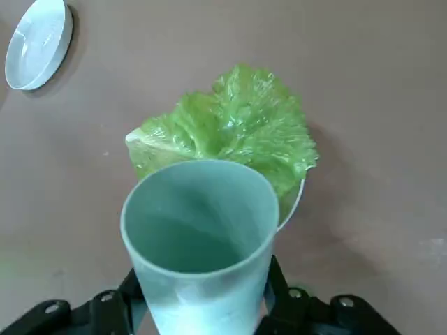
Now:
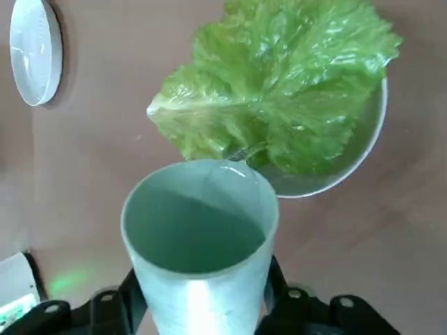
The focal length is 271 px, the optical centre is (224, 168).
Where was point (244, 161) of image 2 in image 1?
hidden
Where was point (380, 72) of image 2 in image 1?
[302, 173]
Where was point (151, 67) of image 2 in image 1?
[141, 99]
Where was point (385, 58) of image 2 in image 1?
[307, 165]
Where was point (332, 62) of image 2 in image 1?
[272, 154]
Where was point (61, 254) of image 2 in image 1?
out of view
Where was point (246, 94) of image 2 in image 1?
[204, 154]
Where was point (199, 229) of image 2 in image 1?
hidden
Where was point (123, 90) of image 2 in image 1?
[108, 108]
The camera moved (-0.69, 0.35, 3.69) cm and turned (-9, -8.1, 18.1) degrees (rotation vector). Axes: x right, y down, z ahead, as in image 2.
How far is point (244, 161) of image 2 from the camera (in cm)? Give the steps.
Match in image 1: hidden, so can't triangulate
Depth ≈ 19.2 cm
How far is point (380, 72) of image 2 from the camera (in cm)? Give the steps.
Match in image 1: (302, 173)
Lens distortion: small
Corrected for the turn = (302, 173) rotated by (9, 8.1, -18.1) degrees = (337, 97)
Disparity in x = 337 - 380 = -43 px
Pixels from centre = 337 - 224 = 113 px
Depth = (focal length · move right - pixels from centre · move ahead) / disparity = (271 · (-0.69) - 113 · 3.69) / (-43) = (-186.99 - 416.97) / (-43) = -603.96 / (-43) = 14.0 cm
